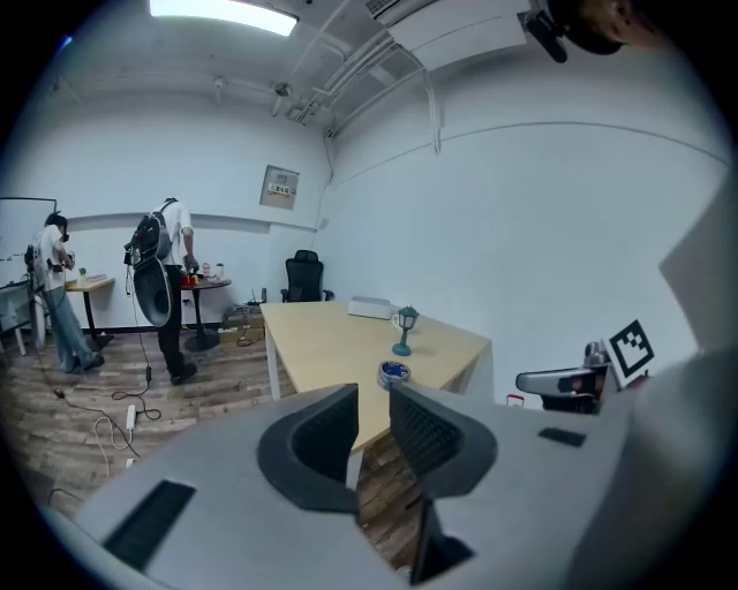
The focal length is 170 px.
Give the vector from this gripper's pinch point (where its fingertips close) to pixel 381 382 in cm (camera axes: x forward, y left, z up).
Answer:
(33.8, -2.2, -18.5)

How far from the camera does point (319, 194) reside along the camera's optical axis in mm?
2348

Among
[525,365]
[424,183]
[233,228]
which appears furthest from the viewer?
[233,228]

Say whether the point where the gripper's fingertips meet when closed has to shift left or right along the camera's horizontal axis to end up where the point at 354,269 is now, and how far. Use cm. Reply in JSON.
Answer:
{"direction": "left", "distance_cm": 18.1}

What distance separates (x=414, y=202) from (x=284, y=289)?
1.733 metres

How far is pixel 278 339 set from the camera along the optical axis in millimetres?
615

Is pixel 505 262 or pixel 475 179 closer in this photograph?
pixel 505 262

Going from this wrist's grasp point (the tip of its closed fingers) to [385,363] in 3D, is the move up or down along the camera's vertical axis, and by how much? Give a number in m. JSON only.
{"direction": "down", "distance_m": 0.152}

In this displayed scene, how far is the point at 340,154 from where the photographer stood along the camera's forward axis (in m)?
2.137

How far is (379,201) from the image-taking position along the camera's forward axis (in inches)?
62.55

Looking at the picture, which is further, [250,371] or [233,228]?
[233,228]

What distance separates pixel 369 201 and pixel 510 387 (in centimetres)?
198.2

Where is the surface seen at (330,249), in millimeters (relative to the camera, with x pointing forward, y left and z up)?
(2337, 551, 639)

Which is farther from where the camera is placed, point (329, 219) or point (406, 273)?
point (329, 219)

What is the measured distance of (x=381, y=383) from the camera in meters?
0.448

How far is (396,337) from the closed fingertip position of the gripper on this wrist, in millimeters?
729

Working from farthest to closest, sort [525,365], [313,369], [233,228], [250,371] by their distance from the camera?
[233,228] > [250,371] > [525,365] > [313,369]

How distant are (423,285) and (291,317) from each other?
0.928 meters

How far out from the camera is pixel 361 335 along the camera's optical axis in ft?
2.559

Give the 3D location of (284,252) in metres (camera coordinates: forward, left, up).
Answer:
(2.280, 1.215, 0.603)

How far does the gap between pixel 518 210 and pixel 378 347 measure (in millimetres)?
1064

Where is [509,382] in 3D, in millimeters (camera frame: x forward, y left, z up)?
(801, -820, -513)

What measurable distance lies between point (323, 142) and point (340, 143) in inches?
11.06

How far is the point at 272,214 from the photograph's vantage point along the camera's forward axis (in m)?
2.053

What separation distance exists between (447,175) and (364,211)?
94.7 cm

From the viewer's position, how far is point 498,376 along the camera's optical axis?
33.56 inches

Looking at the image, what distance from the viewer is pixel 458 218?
1.031m
